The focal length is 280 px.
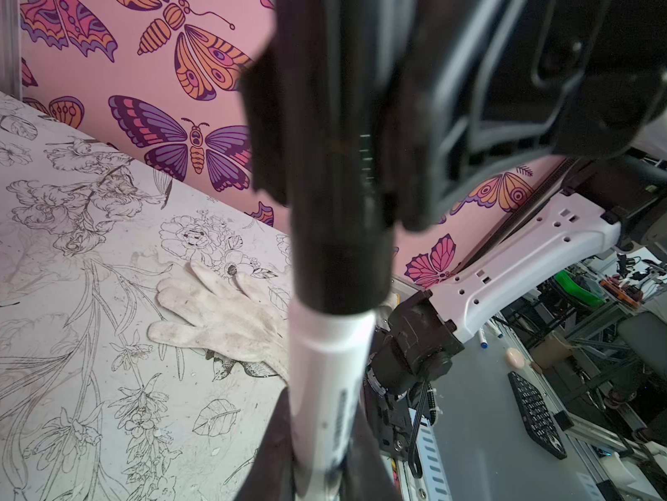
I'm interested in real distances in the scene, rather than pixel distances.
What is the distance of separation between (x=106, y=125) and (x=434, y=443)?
78.6cm

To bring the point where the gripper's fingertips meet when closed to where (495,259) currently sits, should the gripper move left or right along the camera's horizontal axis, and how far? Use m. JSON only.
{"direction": "right", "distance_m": 0.200}

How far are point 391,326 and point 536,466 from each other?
381 millimetres

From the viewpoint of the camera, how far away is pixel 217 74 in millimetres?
491

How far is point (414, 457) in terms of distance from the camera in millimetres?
367

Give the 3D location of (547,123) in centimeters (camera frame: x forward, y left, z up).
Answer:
(7.0, -5.1, 2.8)

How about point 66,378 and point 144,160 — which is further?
point 144,160

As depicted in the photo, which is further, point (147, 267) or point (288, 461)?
point (147, 267)

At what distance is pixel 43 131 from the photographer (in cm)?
43.4

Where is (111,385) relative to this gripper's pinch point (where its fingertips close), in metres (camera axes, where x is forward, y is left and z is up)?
(0.161, 0.203, -0.071)

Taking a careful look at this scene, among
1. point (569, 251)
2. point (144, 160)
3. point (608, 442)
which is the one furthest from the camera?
point (608, 442)

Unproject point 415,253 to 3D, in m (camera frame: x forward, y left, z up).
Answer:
(0.715, -0.202, -0.007)

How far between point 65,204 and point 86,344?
0.697ft

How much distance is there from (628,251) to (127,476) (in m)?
0.51

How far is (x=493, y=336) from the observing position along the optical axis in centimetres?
77.6

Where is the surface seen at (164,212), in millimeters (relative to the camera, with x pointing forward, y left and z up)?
(454, 285, 59)

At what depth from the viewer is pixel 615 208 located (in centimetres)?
30.4

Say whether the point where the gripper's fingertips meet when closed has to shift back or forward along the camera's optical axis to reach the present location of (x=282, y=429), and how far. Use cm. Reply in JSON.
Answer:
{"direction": "back", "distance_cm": 2.9}

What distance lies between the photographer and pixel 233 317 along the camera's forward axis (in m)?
0.38

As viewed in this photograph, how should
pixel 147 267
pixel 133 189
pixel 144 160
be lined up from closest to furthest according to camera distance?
1. pixel 147 267
2. pixel 133 189
3. pixel 144 160

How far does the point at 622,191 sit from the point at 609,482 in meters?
0.56

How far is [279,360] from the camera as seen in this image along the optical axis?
370 millimetres

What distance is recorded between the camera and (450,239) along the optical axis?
27.32 inches

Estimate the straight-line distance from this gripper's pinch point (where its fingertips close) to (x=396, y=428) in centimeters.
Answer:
35.1

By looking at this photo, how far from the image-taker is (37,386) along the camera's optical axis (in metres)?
0.23

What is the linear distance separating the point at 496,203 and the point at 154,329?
681 mm

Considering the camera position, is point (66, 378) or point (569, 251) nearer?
point (66, 378)
